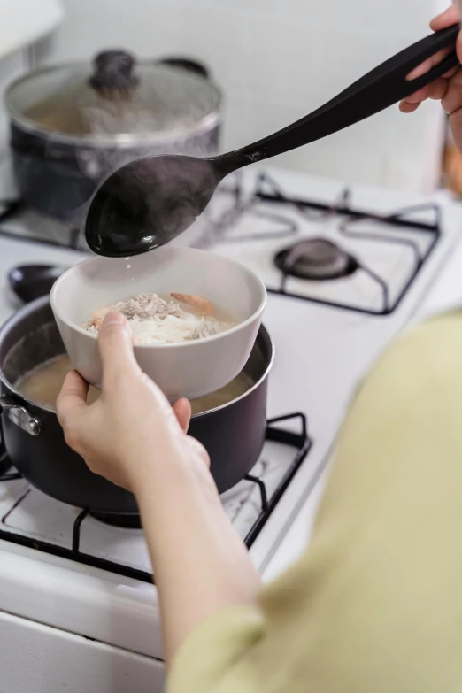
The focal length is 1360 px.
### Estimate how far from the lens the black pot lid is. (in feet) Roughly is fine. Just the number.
5

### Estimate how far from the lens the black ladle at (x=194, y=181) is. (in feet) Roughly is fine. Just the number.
3

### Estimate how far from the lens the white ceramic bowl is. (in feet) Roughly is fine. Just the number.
3

